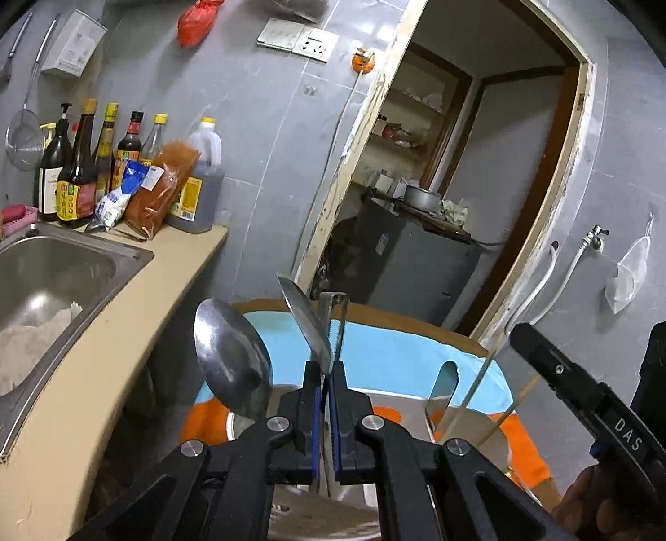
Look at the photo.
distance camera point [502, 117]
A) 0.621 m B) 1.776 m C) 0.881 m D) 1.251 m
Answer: D)
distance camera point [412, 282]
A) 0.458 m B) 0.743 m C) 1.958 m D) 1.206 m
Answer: D)
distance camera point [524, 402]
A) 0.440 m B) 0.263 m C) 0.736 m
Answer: C)
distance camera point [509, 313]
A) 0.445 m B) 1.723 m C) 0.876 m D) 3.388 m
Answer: C)
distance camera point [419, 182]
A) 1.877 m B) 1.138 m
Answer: A)
